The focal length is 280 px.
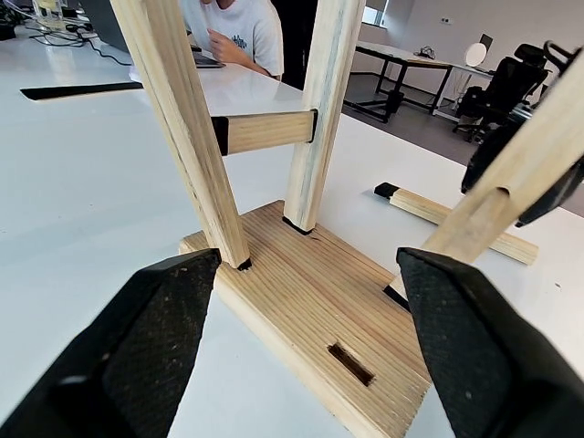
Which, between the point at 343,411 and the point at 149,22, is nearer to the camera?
the point at 149,22

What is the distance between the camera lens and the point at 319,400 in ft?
0.577

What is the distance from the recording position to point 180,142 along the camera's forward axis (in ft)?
0.469

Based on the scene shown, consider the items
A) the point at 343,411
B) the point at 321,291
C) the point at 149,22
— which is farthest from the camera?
the point at 321,291

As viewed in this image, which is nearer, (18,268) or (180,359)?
(180,359)

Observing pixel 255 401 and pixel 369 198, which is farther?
pixel 369 198

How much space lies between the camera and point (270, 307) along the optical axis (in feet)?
0.642

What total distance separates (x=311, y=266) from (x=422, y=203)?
22.3 cm

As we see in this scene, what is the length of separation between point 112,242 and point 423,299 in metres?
0.252

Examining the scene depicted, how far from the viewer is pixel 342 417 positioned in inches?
6.57

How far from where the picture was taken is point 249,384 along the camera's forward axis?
0.577 ft

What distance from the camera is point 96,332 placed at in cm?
5.4

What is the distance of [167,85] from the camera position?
122 mm

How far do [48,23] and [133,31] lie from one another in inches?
41.63

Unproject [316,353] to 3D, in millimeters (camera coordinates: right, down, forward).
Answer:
(10, 75, 178)

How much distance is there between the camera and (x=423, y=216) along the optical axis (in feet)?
1.249

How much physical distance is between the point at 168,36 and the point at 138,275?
10.3 cm

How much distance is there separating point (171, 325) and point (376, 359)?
155mm

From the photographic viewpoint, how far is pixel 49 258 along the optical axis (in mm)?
212

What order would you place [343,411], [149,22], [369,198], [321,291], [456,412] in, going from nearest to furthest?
1. [456,412]
2. [149,22]
3. [343,411]
4. [321,291]
5. [369,198]

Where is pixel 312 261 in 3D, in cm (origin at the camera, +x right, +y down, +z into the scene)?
(1.0, 2.2, 24.3)

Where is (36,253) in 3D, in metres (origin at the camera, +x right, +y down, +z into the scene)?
(-0.204, 0.012, 0.212)

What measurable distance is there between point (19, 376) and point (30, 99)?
0.436 metres
